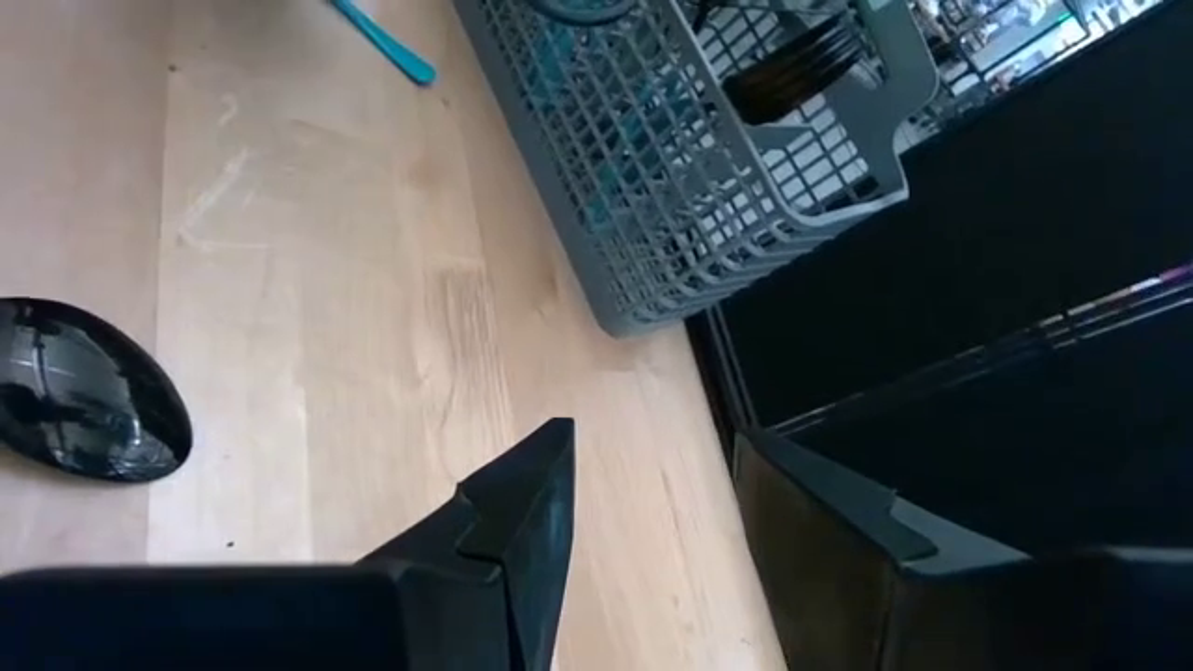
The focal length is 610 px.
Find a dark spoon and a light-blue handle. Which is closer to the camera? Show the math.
Dark spoon: at (94, 410), depth ≈ 17.1 cm
Light-blue handle: at (416, 68), depth ≈ 34.1 cm
Comparison: 17.1 < 34.1
Closer to the camera: dark spoon
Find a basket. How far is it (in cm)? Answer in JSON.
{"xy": [694, 196], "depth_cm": 30.6}
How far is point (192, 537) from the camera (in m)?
0.18
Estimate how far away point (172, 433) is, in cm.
18.7
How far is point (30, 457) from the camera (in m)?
0.16
